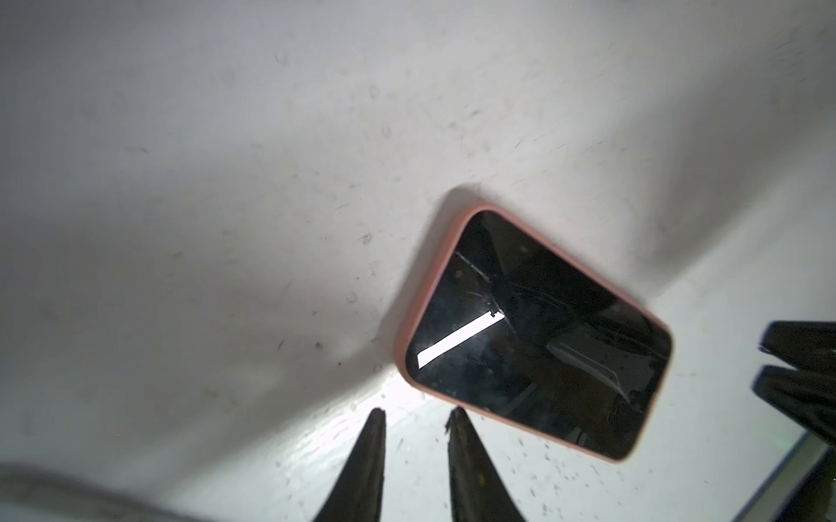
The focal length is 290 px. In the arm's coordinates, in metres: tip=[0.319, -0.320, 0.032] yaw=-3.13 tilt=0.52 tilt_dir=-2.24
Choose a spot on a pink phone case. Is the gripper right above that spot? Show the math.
Pink phone case: pixel (442, 258)
Where the gripper would land: (390, 382)
Gap right in the picture ≈ 0.018 m
Gap up in the picture ≈ 0.049 m
Picture right, in the arm's axes = (cos(yaw), sin(yaw)) = (cos(-3.13), sin(-3.13)) = (-1.000, -0.012)
Picture up, in the arm's axes = (-sin(yaw), cos(yaw)) = (0.012, -1.000)
Move = gap right · picture right + gap up · picture up = 0.018 · (-1.000, -0.012) + 0.049 · (0.012, -1.000) = (-0.017, -0.049) m
Goal = tip + move = (0.319, -0.320) + (-0.017, -0.049) = (0.302, -0.369) m
Length of the move = √((-0.017)² + (-0.049)²) = 0.052 m
Lined up (within 0.02 m)? 0.052 ≥ 0.02, so no
